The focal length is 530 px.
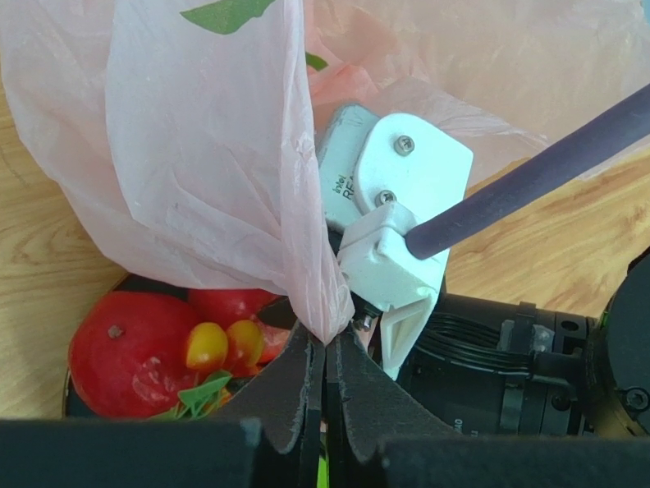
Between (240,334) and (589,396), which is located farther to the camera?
(240,334)

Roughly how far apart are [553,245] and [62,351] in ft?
1.51

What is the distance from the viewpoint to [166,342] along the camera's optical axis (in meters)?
0.27

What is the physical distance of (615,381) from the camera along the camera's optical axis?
0.15 m

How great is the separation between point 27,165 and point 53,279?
0.234 ft

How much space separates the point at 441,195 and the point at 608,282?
0.52 meters

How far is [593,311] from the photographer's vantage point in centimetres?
57.5

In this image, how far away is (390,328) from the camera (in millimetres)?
139

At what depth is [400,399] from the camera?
89 mm

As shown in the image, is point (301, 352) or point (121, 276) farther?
point (121, 276)

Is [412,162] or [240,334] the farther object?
[240,334]

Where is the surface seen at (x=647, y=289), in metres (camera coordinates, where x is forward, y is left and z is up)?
(0.156, -0.096, -0.014)

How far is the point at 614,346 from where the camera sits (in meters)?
0.15

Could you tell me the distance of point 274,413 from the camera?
3.17 inches

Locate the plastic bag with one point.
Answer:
(191, 142)

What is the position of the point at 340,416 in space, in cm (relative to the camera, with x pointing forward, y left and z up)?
(8.1, -0.2, -2.6)

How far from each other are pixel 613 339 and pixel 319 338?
0.09m

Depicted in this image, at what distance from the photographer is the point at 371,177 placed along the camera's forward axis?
0.15 m
